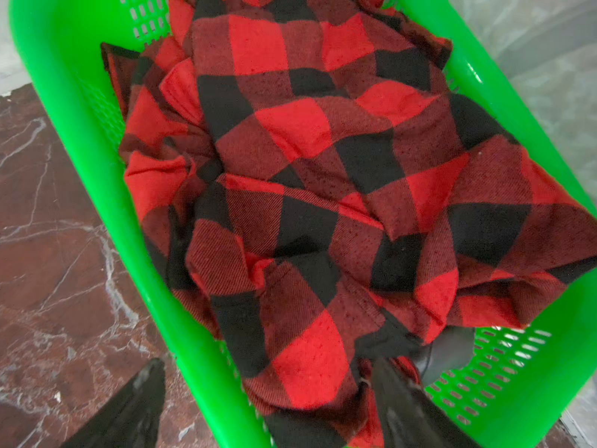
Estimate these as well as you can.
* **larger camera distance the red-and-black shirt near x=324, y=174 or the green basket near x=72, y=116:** The red-and-black shirt
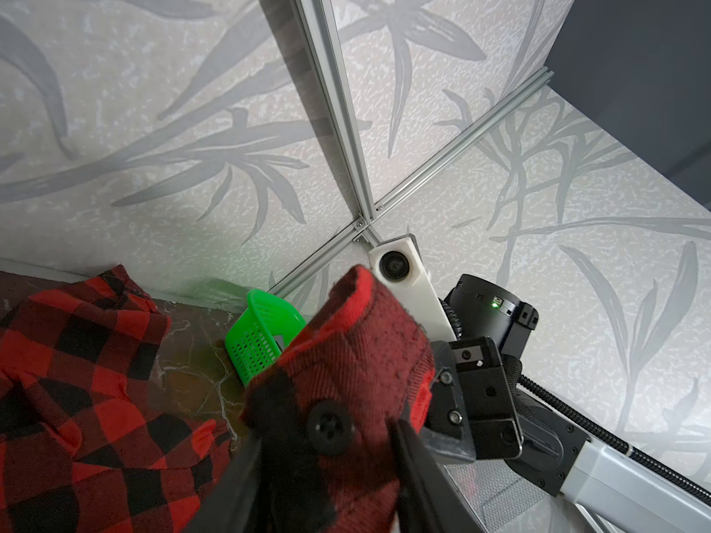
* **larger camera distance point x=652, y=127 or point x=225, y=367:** Point x=652, y=127
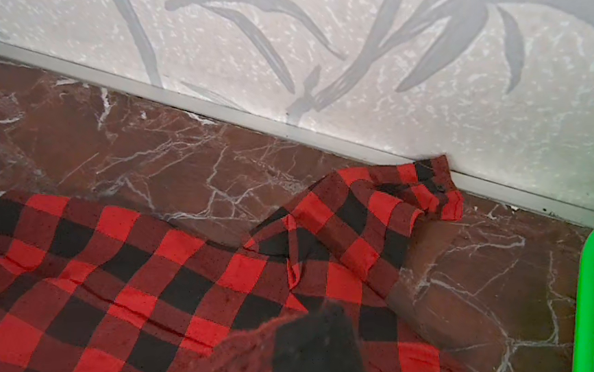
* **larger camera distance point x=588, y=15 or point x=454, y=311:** Point x=454, y=311
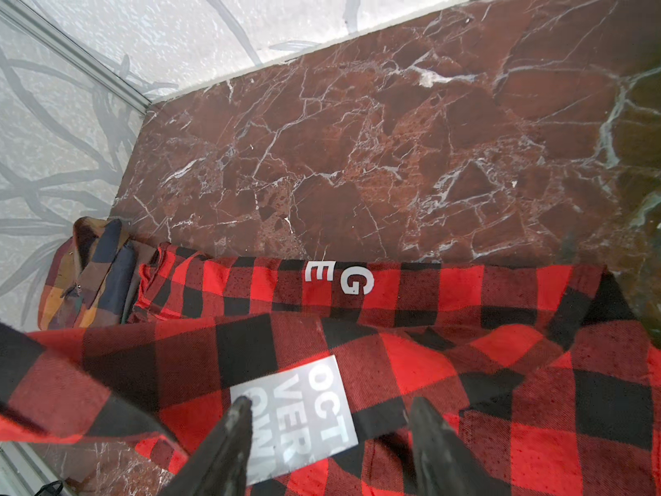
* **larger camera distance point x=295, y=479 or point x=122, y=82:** Point x=122, y=82
